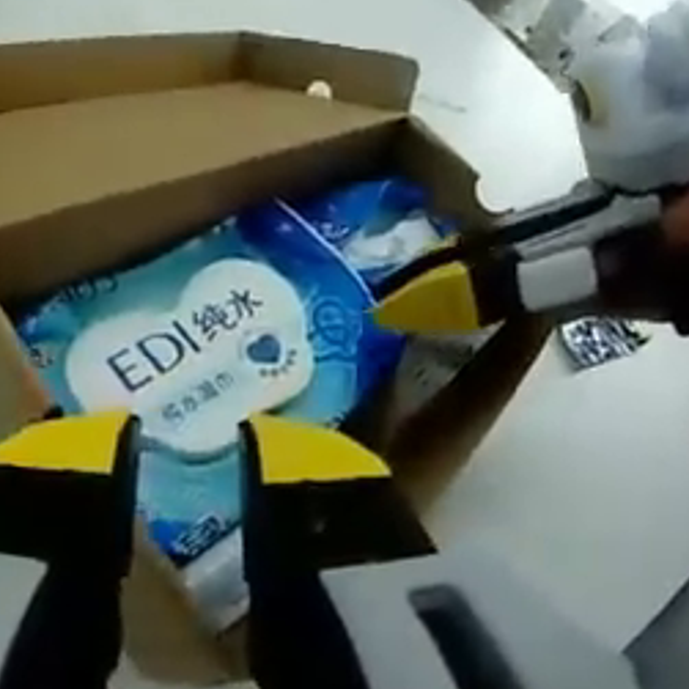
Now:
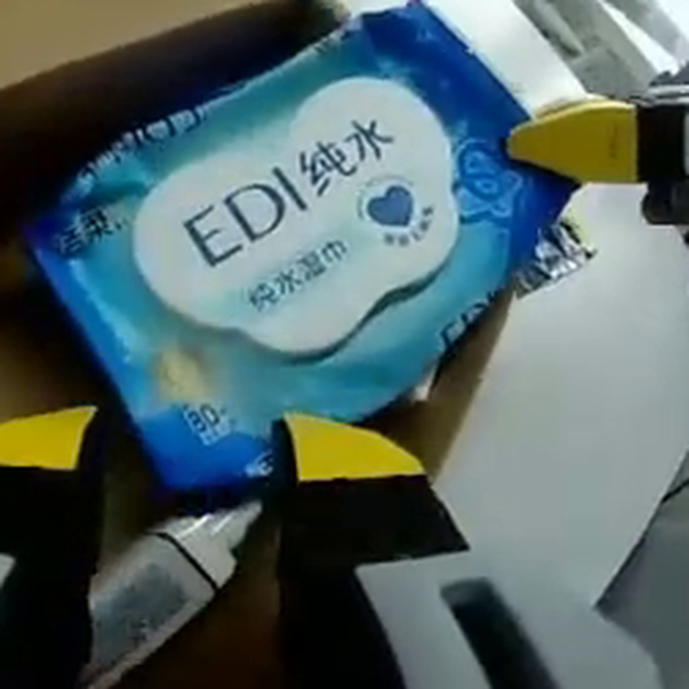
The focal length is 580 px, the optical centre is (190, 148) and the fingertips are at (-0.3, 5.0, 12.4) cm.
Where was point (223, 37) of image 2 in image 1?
[341, 152]
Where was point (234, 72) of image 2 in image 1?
[348, 180]
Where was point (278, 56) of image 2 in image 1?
[382, 170]
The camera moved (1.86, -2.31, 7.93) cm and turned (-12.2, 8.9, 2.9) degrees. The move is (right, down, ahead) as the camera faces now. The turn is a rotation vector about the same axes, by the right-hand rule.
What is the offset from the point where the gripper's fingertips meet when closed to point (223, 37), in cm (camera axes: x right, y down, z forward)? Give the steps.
In image 1: (341, 152)
Lens distortion: too large to triangulate
Depth ≈ 23.1 cm
Right of the camera = (x - centre x) * depth / focal length = (223 - 190) * 23.1 / 580 = 1.3 cm
Down from the camera = (y - centre y) * depth / focal length = (37 - 148) * 23.1 / 580 = -4.4 cm
From the fingertips = (right, down, depth) - fingertips = (1.3, -4.4, 23.1) - (-0.3, 5.0, 12.4) = (1.6, -9.4, 10.7) cm
Between the fingers? no
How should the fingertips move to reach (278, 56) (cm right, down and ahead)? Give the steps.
In image 1: (382, 170)
Lens distortion: small
Without the rotation = (382, 170) rotated by (12.2, -8.9, -2.9) degrees = (286, 39)
Shift in y = 39 - 56 = -17 px
Pixels from centre = 39 - 148 = -109 px
Depth = (focal length * move down - pixels from centre * move ahead) / shift = (580 * (-2.31) - (-109) * 7.93) / (-17) = (-1339.8 - (-864.37)) / (-17) = -475.43 / (-17) = 28.0 cm
Right of the camera = (x - centre x) * depth / focal length = (278 - 190) * 28.0 / 580 = 4.2 cm
Down from the camera = (y - centre y) * depth / focal length = (56 - 148) * 28.0 / 580 = -4.4 cm
From the fingertips = (right, down, depth) - fingertips = (4.2, -4.4, 28.0) - (-0.3, 5.0, 12.4) = (4.5, -9.4, 15.6) cm
Between the fingers? no
